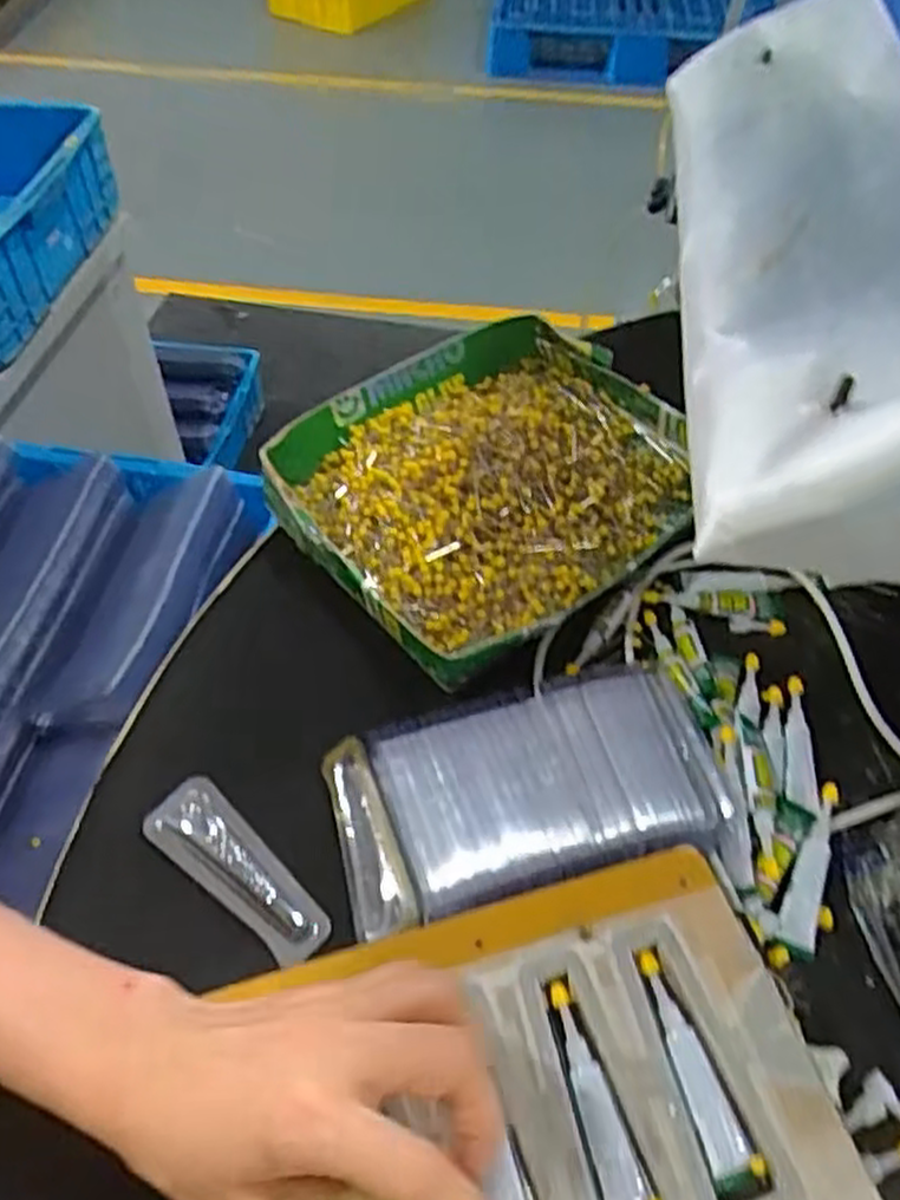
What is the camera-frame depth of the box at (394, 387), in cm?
55.3
